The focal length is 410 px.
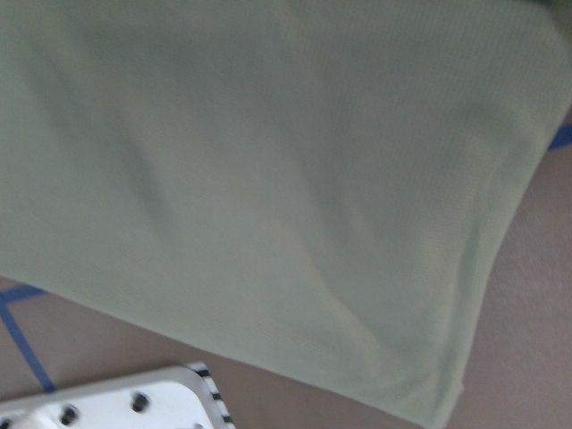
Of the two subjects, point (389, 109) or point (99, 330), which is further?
point (99, 330)

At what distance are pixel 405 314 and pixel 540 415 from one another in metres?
0.11

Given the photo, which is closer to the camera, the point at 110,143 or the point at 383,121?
the point at 383,121

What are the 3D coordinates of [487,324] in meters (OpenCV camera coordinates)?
(0.116, 0.065, 0.240)

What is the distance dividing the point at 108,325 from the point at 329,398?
0.15 metres

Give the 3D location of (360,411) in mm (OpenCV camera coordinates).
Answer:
(47, 127, 264)

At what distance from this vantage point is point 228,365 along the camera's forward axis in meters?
0.27

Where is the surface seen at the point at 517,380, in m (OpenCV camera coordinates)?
(0.139, 0.101, 0.248)

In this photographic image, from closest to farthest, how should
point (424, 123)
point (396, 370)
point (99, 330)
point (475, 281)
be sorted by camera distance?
point (424, 123) → point (475, 281) → point (396, 370) → point (99, 330)

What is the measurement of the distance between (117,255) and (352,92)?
0.17 metres

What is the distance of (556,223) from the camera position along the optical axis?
216 mm

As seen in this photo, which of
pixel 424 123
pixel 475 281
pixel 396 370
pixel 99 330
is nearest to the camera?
pixel 424 123

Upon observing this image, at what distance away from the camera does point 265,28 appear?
0.665ft

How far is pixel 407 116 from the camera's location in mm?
207

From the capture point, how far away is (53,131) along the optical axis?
0.768 feet

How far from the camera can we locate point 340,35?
0.20 m

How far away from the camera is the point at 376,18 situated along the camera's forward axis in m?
0.20

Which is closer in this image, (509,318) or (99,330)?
(509,318)

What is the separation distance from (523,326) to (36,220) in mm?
298

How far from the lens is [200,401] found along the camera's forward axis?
10.70 inches

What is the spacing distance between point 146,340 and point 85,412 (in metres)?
0.08

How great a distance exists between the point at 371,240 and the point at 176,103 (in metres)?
0.13

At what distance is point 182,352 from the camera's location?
0.27m
